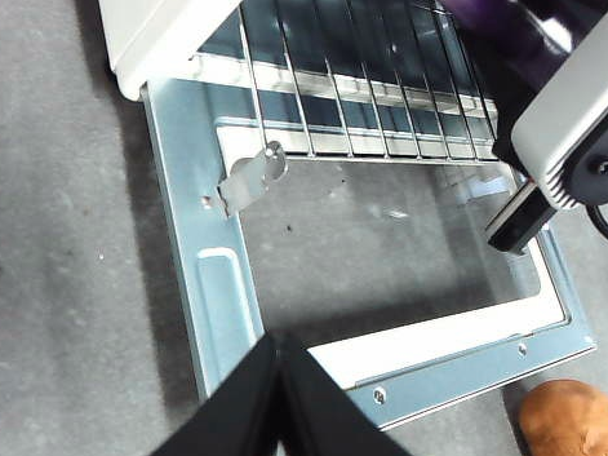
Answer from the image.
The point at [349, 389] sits 25.8 centimeters from the camera.
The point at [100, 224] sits 25.3 centimeters from the camera.
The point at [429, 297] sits 37.5 centimeters from the camera.
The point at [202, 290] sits 22.8 centimeters from the camera.
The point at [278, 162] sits 22.1 centimeters from the camera.
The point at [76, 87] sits 26.8 centimeters from the camera.
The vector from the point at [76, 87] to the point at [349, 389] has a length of 18.5 centimeters.
